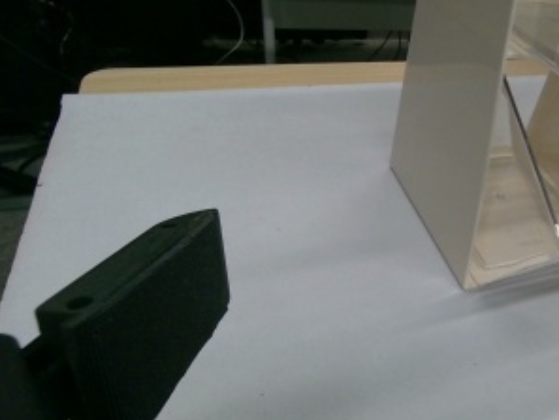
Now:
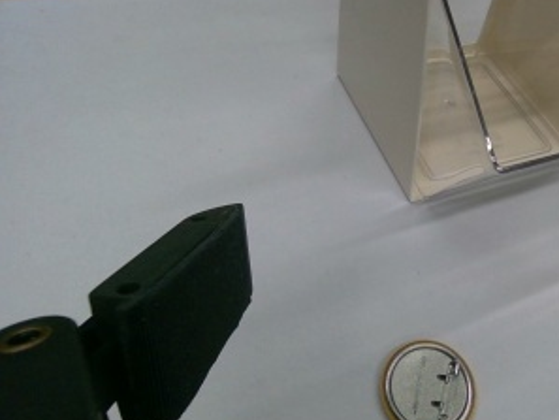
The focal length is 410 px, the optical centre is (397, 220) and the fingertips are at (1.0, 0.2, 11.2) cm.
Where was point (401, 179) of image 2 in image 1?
[454, 267]
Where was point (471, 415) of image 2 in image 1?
out of view
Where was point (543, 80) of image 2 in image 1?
out of view
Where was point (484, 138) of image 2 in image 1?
[553, 225]
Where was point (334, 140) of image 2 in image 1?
[386, 226]
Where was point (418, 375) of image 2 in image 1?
out of view
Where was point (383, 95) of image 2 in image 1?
[440, 184]
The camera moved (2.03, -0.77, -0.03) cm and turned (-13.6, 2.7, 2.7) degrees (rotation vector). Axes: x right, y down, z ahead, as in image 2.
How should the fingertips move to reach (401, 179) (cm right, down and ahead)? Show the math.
Match in image 1: (454, 267)
Lens distortion: small
Corrected for the turn = (454, 267) rotated by (13.6, -2.7, -2.7) degrees = (434, 167)
Parallax in x = 434 − 401 = 33 px
Pixels from centre = 434 − 397 = 37 px
Depth = (focal length × move right − pixels from centre × move ahead) / parallax = (410 × 2.03 − 37 × (-0.03)) / 33 = (832.3 − (-1.11)) / 33 = 833.41 / 33 = 25.3 cm
Right of the camera = (x − centre x) × depth / focal length = (401 − 397) × 25.3 / 410 = 0.2 cm
Down from the camera = (y − centre y) × depth / focal length = (179 − 220) × 25.3 / 410 = -2.5 cm
From the fingertips = (right, down, depth) − fingertips = (0.2, -2.5, 25.3) − (1.0, 0.2, 11.2) = (-0.8, -2.7, 14.1) cm
Between the fingers? no
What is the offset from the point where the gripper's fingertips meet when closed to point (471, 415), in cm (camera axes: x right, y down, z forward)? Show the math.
Match in image 1: out of view, so can't triangulate
Estimated depth ≈ 18.5 cm
Right of the camera = (x − centre x) × depth / focal length = (471 − 397) × 18.5 / 410 = 3.3 cm
Down from the camera = (y − centre y) × depth / focal length = (415 − 220) × 18.5 / 410 = 8.8 cm
From the fingertips = (right, down, depth) − fingertips = (3.3, 8.8, 18.5) − (1.0, 0.2, 11.2) = (2.3, 8.6, 7.3) cm
Between the fingers? no
